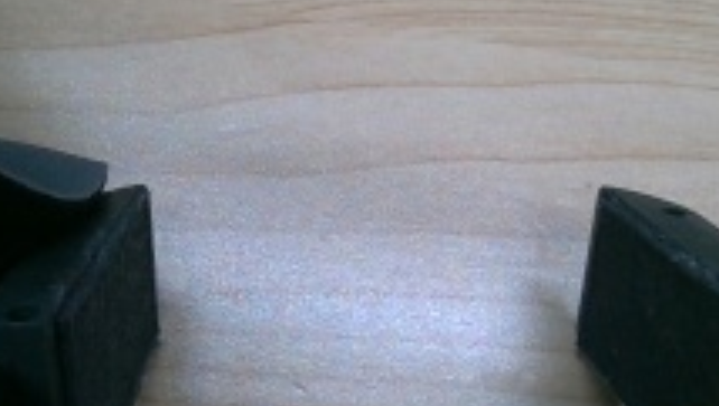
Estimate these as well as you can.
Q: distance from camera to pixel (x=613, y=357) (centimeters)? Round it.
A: Roughly 9 centimeters
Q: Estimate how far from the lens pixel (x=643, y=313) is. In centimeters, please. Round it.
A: Roughly 8 centimeters
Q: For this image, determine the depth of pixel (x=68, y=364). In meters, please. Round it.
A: Roughly 0.06 meters
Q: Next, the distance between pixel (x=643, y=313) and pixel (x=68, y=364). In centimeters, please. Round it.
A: Roughly 6 centimeters
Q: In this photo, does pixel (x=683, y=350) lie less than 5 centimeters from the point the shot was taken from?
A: No
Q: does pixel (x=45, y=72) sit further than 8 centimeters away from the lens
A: Yes
